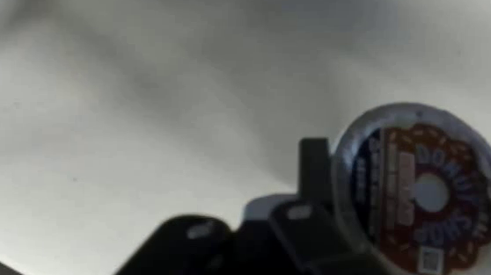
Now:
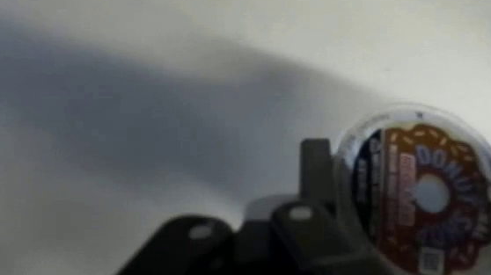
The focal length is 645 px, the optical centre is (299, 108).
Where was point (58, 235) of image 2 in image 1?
out of view
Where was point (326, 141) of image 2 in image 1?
on the gripper
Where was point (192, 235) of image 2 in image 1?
on the gripper
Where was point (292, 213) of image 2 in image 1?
on the gripper
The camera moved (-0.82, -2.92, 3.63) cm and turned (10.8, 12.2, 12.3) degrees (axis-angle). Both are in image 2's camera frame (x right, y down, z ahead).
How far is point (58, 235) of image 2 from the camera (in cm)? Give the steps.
Same point in image 1: out of view, so can't triangulate
Estimated depth ≈ 20.1 cm
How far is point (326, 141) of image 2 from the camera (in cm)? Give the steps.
Same point in image 1: it moves with the camera, so can't triangulate
Estimated depth ≈ 16.0 cm
